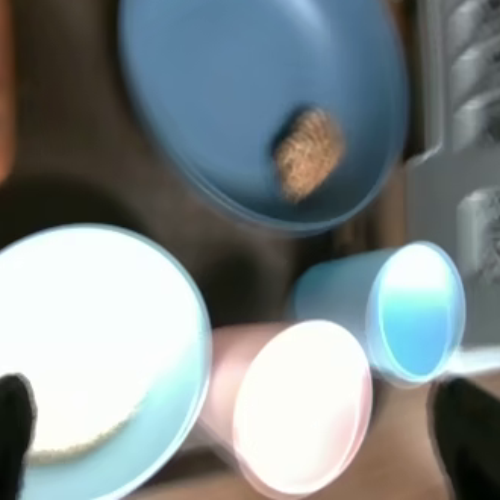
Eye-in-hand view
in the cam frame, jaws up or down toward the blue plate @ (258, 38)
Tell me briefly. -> That's a move up.
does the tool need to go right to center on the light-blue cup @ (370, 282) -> yes
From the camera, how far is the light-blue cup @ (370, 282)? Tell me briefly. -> Its depth is about 26.5 centimetres.
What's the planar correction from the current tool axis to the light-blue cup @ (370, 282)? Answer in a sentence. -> Move the gripper 7.2 centimetres to the right and 7.1 centimetres down.
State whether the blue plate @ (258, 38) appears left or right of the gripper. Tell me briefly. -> Pretty sure it's right.
